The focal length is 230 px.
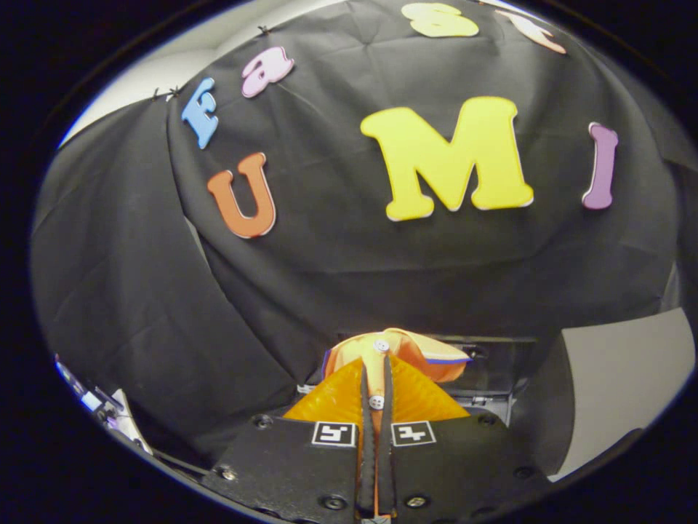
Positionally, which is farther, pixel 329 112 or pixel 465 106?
pixel 329 112

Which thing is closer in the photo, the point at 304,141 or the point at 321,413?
the point at 321,413

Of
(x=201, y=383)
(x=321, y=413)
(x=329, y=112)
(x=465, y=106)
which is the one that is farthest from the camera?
(x=201, y=383)

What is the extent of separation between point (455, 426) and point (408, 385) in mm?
45

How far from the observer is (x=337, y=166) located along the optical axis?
0.578 m

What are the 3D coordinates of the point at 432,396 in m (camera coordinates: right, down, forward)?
(0.037, 0.072, 0.087)

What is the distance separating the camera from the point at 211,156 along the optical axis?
68.0 centimetres

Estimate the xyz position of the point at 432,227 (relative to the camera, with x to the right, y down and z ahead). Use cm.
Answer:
(21.8, -10.6, 58.6)

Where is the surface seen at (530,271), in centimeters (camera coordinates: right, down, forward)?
(55.0, 3.3, 55.8)

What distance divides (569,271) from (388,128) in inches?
29.37

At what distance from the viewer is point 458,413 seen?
7.0 centimetres

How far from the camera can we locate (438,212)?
0.555 meters

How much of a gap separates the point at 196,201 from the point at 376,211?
0.713m

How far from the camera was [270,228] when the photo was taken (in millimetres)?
766

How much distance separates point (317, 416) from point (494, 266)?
675mm

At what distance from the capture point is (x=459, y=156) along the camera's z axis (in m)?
0.448

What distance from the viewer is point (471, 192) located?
49.2cm

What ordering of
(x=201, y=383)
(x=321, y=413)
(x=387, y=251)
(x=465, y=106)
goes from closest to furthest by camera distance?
(x=321, y=413)
(x=465, y=106)
(x=387, y=251)
(x=201, y=383)

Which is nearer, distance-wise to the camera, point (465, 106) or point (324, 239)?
point (465, 106)

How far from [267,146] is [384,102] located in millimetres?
374

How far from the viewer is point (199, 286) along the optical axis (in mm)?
838

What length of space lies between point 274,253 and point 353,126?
1.837ft

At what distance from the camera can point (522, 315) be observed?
646mm
